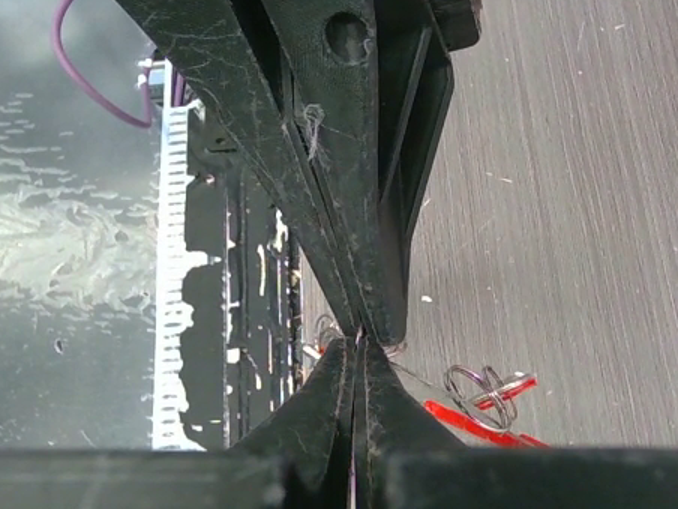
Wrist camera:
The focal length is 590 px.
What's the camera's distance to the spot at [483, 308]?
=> approx. 52.2 centimeters
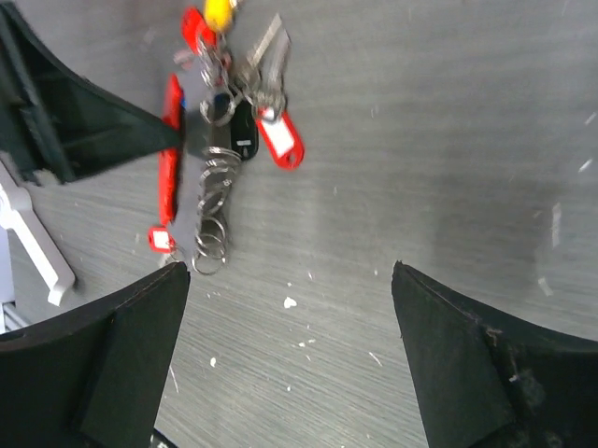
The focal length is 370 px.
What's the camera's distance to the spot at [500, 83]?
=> approx. 15.3 centimeters
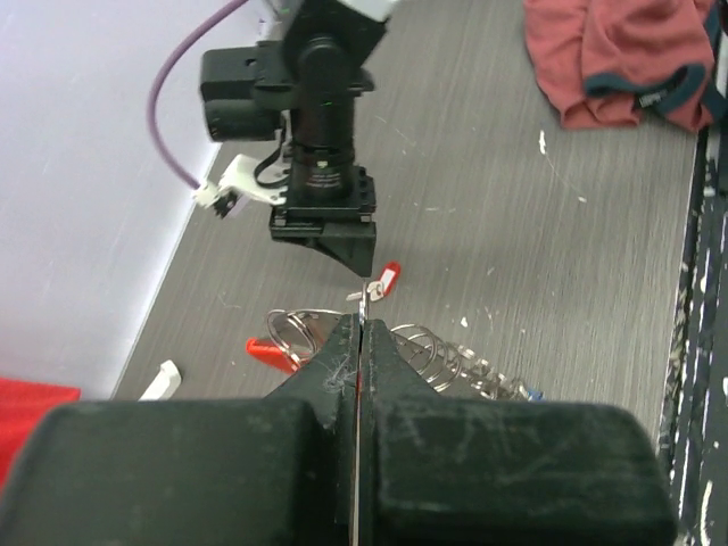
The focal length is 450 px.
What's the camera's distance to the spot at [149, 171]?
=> approx. 71.5 centimeters
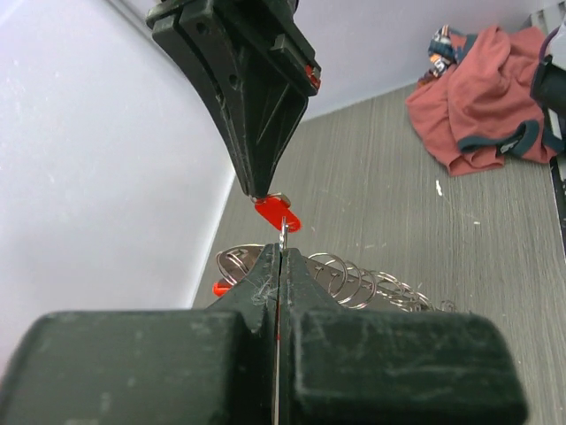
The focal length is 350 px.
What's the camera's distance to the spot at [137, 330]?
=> approx. 3.4 centimeters
